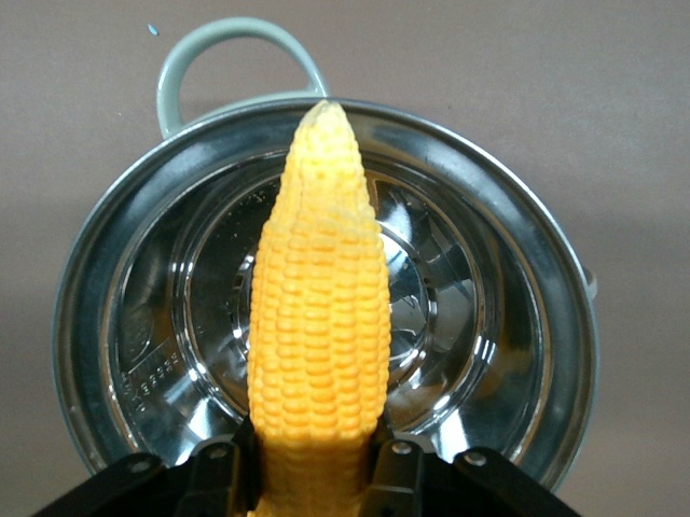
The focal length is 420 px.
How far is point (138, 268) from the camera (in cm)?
19.4
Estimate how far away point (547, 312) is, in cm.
17.3
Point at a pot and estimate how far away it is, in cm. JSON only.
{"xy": [538, 324], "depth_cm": 18.0}
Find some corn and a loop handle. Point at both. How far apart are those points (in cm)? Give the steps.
Corn: at (320, 303), depth ≈ 12.0 cm
Loop handle: at (232, 55), depth ≈ 27.4 cm
Offset in the image plane ≈ 16.3 cm
Depth offset = 27.4 − 12.0 = 15.4 cm
Total distance = √(offset in the image plane² + depth offset²) = √(16.3² + 15.4²) = 22.4 cm
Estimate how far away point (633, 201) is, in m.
0.28
